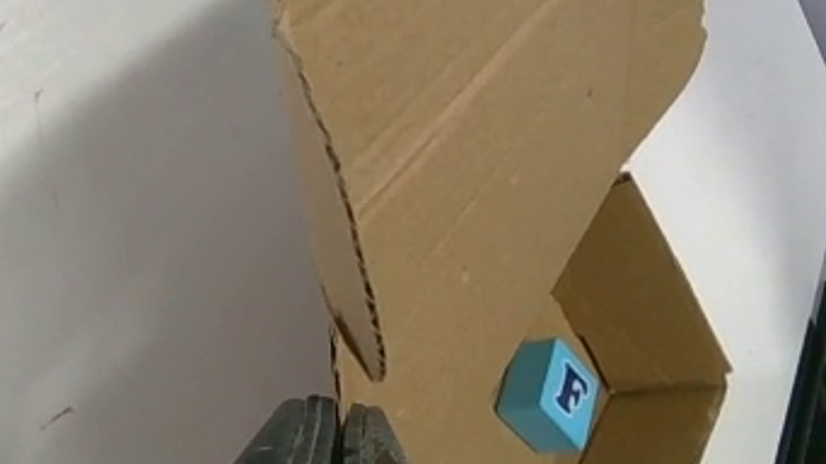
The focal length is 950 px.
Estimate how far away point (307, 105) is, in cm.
13.6
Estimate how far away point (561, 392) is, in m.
0.32
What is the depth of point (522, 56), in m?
0.20
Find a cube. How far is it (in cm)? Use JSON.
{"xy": [551, 395], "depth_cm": 31.7}
